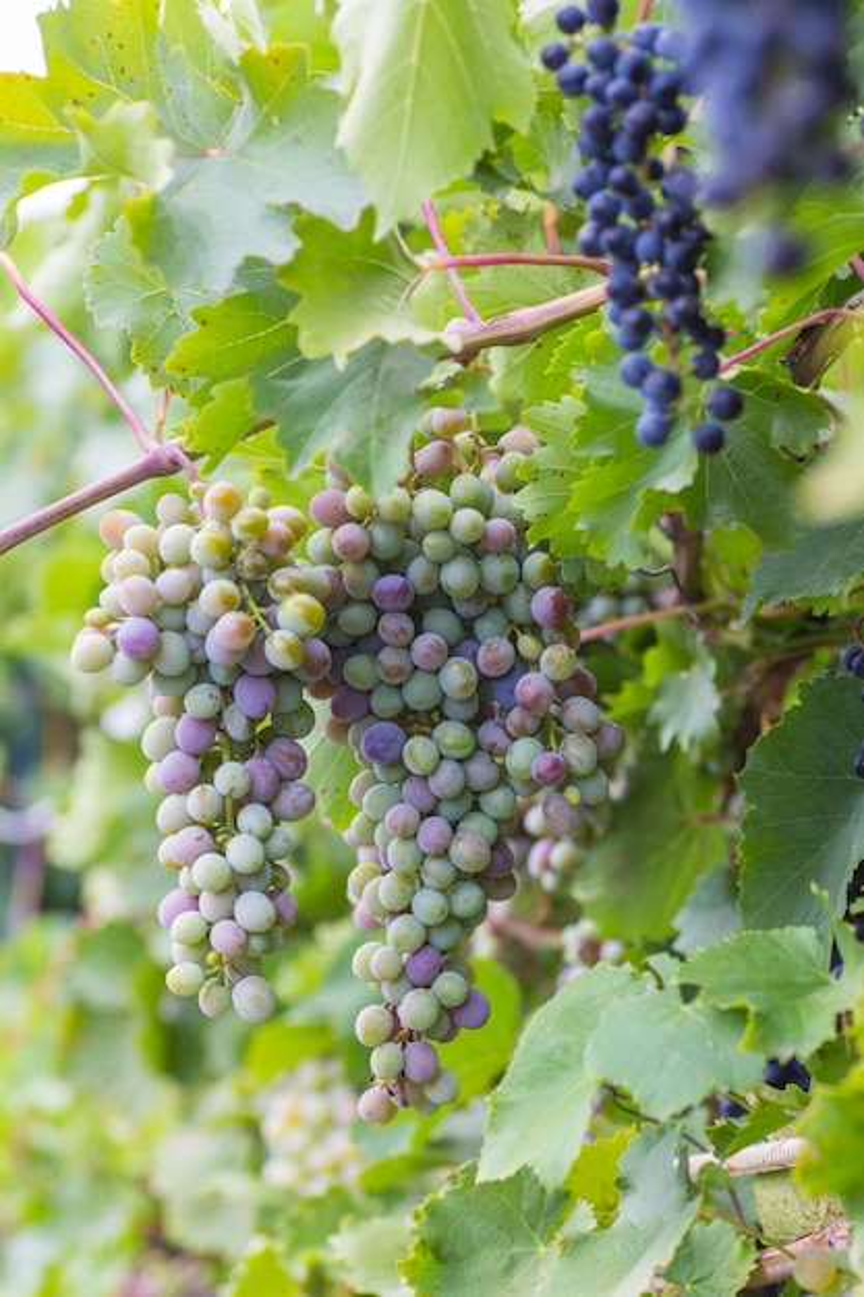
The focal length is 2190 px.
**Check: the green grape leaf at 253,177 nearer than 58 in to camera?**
yes

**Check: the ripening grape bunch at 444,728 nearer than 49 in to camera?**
yes

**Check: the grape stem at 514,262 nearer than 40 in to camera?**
yes

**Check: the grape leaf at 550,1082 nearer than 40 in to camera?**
yes

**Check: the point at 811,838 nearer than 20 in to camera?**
no

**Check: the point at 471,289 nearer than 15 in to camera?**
no

